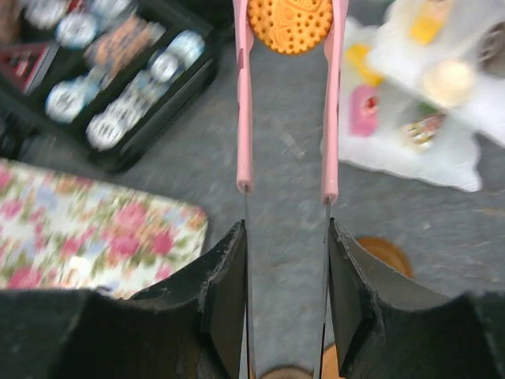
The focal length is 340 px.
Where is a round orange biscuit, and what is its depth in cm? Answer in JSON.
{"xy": [290, 23], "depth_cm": 15.4}
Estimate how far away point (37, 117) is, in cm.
35.9
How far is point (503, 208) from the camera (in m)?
0.528
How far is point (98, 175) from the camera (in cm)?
40.0
